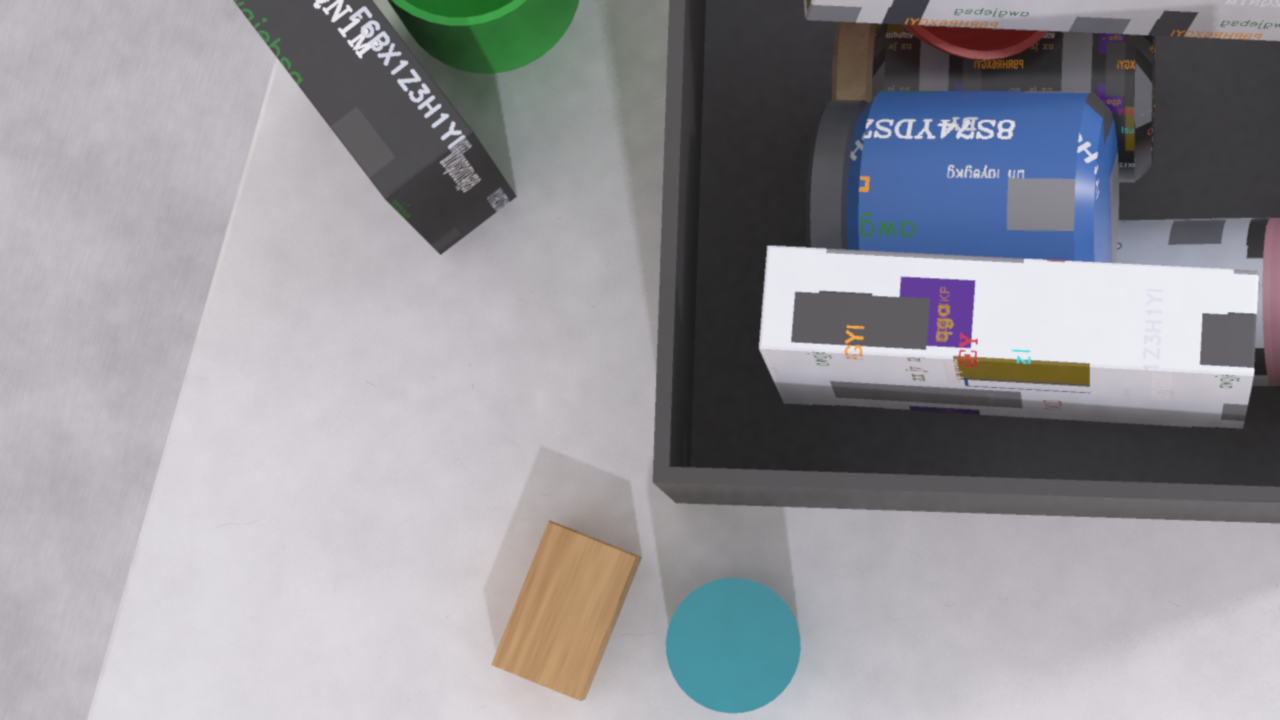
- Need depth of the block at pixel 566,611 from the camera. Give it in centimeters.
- That's 128 centimeters.
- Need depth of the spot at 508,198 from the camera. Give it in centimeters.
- That's 132 centimeters.
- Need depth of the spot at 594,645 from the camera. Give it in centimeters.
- That's 128 centimeters.
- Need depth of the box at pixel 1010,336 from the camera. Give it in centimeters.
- That's 107 centimeters.
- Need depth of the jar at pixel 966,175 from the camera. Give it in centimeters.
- That's 113 centimeters.
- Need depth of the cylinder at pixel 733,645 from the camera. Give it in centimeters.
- That's 125 centimeters.
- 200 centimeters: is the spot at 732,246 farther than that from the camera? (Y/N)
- N
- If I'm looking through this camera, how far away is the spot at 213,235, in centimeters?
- It's roughly 222 centimeters from the lens.
